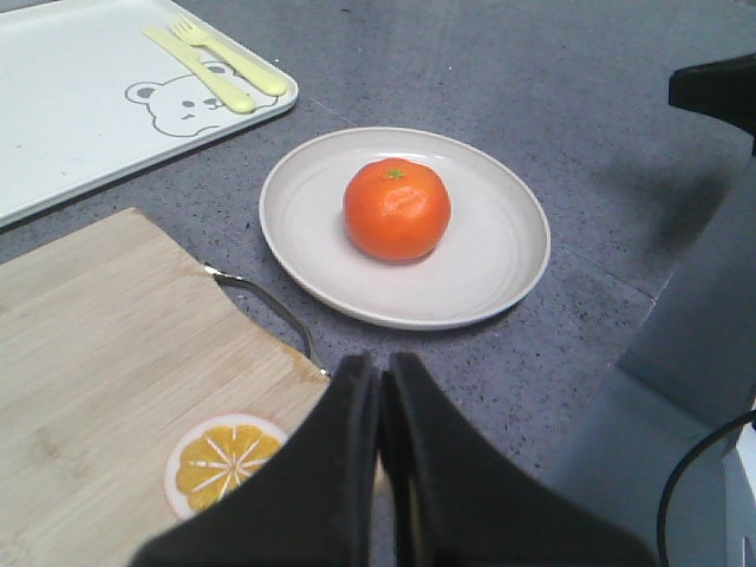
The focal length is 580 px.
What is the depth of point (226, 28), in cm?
60.4
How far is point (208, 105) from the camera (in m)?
0.492
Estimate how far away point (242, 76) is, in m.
0.530
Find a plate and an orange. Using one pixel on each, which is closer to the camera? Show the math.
Plate: pixel (489, 259), depth ≈ 40.6 cm
Orange: pixel (397, 203), depth ≈ 35.9 cm
Depths: 35.9 < 40.6
Closer: orange
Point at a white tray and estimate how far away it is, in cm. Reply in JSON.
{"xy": [92, 97], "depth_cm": 48.0}
